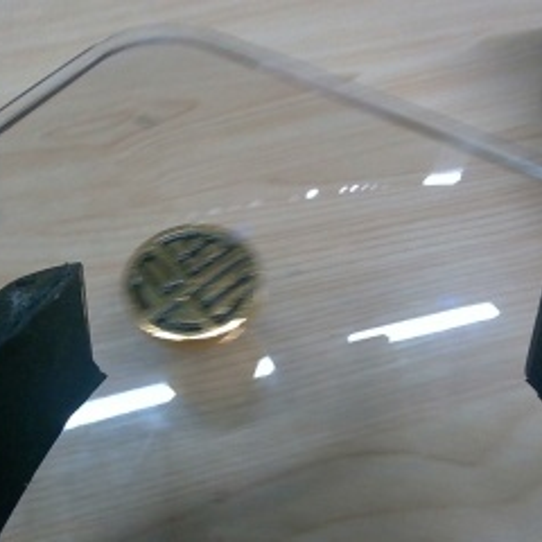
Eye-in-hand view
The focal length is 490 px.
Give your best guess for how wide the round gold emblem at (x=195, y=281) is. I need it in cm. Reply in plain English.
About 3.2 cm across.
